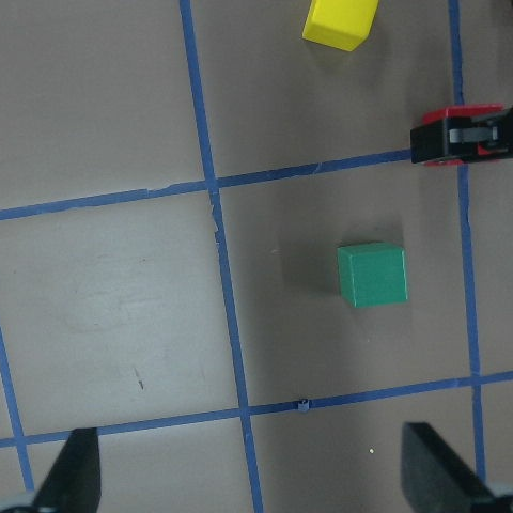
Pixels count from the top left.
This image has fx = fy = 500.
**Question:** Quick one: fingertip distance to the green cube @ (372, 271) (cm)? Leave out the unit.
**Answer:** 31.4

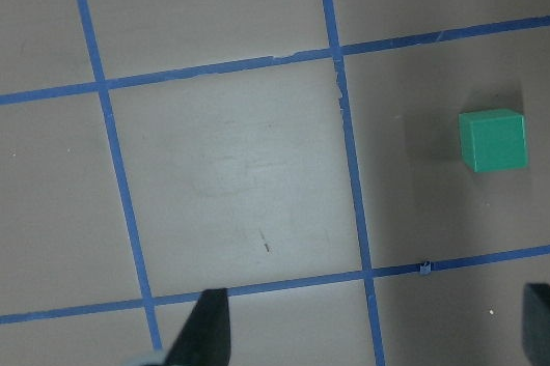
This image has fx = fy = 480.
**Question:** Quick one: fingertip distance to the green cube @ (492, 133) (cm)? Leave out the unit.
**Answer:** 31.1

